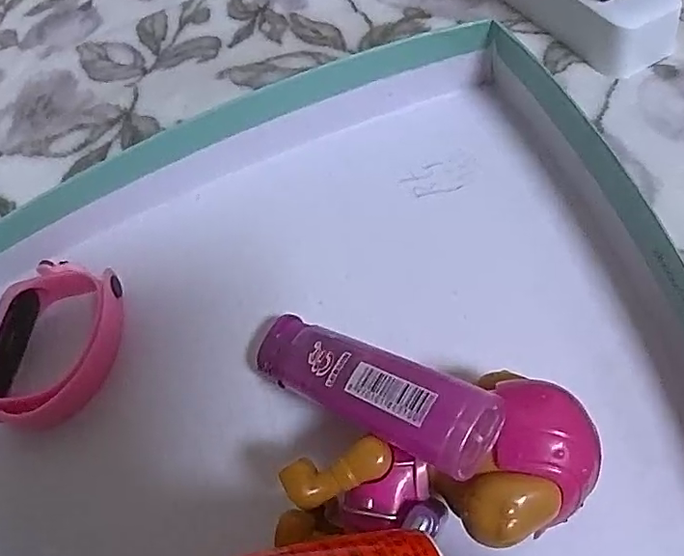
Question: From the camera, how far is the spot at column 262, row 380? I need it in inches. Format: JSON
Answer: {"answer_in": 7.1}

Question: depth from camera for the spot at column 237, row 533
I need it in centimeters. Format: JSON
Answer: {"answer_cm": 16.0}

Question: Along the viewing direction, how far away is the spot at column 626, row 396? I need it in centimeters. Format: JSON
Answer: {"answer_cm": 16.1}

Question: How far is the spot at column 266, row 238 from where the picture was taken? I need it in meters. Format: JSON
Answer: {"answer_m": 0.206}

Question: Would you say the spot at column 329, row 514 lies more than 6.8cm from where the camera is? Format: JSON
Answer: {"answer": true}

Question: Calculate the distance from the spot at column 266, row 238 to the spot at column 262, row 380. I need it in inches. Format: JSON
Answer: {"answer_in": 2.0}

